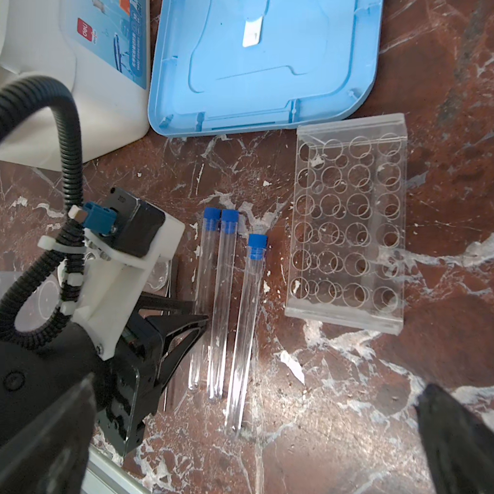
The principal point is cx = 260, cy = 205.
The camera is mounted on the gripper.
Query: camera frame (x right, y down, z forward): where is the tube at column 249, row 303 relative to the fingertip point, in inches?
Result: (0.0, 0.9, 7.5)
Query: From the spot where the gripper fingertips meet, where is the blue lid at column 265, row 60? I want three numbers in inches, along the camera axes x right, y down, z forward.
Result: (0.6, -7.4, 8.5)
